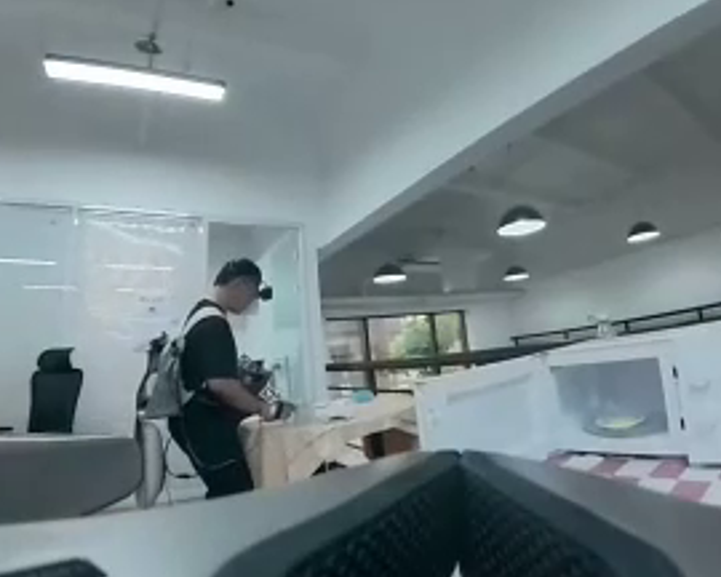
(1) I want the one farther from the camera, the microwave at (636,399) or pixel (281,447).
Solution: pixel (281,447)
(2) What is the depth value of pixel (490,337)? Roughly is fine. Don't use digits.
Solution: five hundred thirty-seven centimetres
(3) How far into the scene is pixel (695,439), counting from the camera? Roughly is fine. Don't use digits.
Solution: fifty-three centimetres
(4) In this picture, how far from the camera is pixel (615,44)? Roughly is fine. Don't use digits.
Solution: one hundred twenty-two centimetres
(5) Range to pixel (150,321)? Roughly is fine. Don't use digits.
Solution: three hundred twenty-eight centimetres
